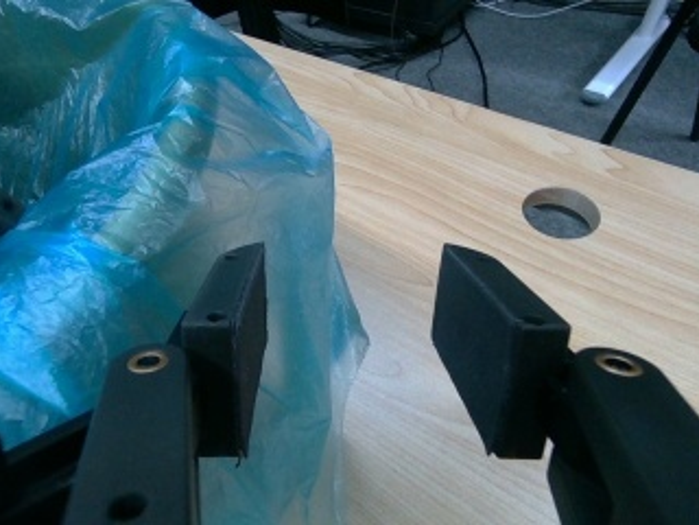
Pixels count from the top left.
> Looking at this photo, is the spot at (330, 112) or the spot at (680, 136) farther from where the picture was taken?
The spot at (680, 136)
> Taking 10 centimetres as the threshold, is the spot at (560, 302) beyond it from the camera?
Yes
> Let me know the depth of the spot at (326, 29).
170.4 centimetres
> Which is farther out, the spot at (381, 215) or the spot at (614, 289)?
The spot at (381, 215)
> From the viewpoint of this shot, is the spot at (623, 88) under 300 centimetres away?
Yes
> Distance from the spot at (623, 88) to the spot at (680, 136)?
23.9 centimetres
